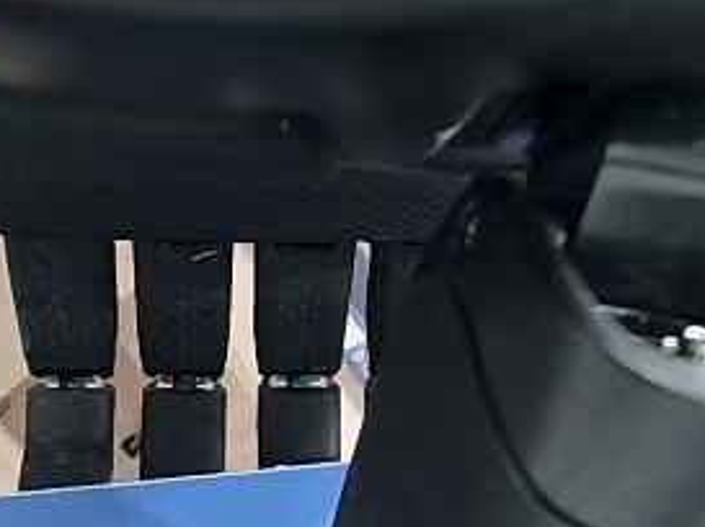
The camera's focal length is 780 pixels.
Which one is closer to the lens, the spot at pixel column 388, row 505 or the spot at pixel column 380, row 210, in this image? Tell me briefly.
The spot at pixel column 388, row 505.

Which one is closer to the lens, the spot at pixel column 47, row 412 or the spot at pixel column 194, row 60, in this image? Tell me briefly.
The spot at pixel column 194, row 60.

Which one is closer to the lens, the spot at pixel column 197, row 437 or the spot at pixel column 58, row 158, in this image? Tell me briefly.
The spot at pixel column 58, row 158.

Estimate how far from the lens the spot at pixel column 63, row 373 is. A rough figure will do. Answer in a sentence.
It's about 146mm away.

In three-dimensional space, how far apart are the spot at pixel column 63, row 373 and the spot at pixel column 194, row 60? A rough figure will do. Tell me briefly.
~108mm

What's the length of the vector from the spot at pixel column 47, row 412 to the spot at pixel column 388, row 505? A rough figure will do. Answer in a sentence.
My estimate is 98mm.

